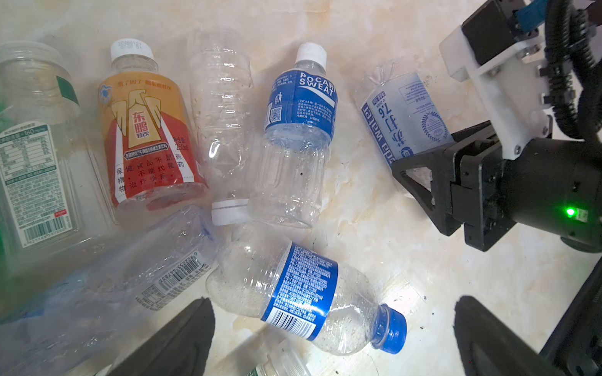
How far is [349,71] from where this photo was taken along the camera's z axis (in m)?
0.290

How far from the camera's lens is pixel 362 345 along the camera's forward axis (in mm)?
205

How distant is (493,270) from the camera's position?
0.267m

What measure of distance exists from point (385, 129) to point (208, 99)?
6.48 inches

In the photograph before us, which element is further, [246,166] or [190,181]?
[246,166]

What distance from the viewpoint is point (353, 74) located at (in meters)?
0.290

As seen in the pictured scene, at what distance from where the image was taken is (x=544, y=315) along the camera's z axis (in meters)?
0.264

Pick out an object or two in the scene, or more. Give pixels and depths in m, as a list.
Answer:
- pale blue-labelled bottle (402, 115): 0.230 m
- orange-red bottle (150, 136): 0.199 m

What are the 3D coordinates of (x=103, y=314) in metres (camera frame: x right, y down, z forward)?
(-0.122, 0.073, 0.186)

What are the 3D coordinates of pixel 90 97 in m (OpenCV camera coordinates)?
(-0.192, -0.079, 0.257)

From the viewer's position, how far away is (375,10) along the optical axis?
31.0 cm

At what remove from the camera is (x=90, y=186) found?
0.197 metres

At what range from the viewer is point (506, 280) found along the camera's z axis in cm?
26.6

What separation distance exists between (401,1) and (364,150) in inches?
8.26

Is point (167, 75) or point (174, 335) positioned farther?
point (167, 75)

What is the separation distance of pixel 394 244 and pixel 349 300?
0.313 feet

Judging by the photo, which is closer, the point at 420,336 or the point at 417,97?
the point at 417,97

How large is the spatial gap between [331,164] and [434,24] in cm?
24.1
